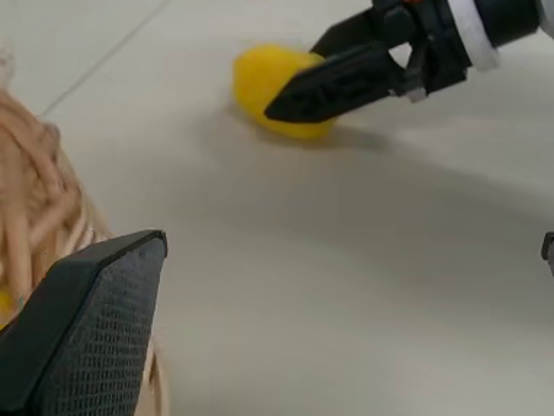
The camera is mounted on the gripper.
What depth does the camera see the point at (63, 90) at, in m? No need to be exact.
0.38
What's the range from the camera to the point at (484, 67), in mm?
274
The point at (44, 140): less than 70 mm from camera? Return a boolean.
false
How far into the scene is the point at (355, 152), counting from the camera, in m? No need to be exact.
0.31
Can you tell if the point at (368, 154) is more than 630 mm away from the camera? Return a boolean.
false
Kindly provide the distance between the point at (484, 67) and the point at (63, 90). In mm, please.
265
